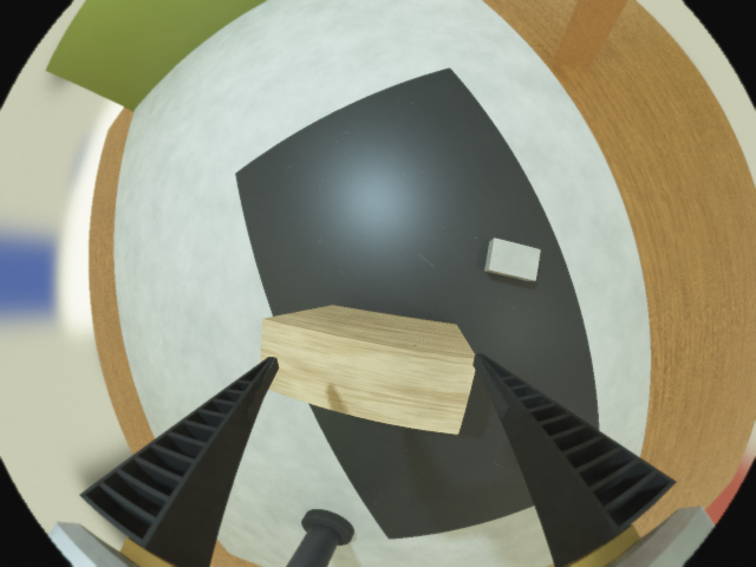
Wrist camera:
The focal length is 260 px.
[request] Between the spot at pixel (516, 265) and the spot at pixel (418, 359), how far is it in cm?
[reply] 15.8 centimeters
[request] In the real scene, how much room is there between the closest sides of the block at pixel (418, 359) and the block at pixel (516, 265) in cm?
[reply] 6.4 centimeters
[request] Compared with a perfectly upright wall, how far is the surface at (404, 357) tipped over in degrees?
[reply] 90°
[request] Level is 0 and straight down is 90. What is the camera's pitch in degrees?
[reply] 78°
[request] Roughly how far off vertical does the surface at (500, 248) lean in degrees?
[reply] 89°
